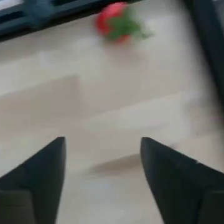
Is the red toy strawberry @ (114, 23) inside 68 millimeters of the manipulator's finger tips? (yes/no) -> No
